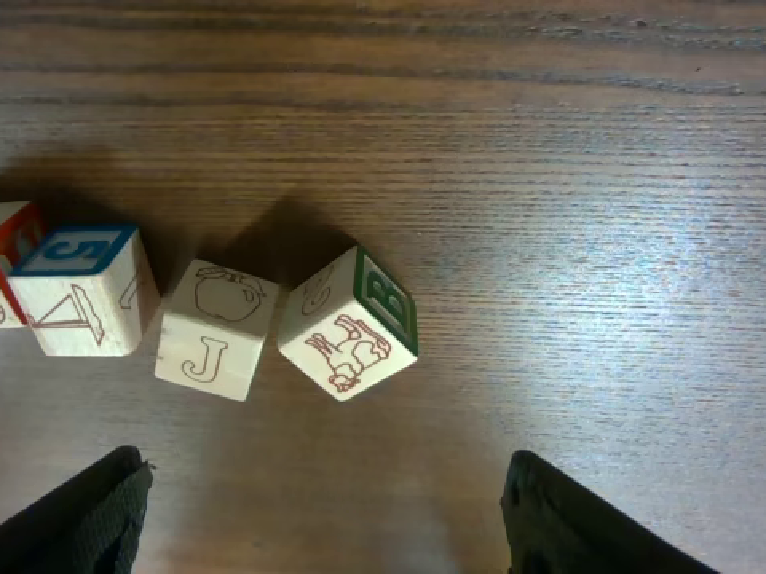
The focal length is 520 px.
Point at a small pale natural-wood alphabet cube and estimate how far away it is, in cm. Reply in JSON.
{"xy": [347, 334], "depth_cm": 14.6}
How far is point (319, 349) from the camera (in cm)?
15.0
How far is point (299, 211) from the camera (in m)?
0.159
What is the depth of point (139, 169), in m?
0.156
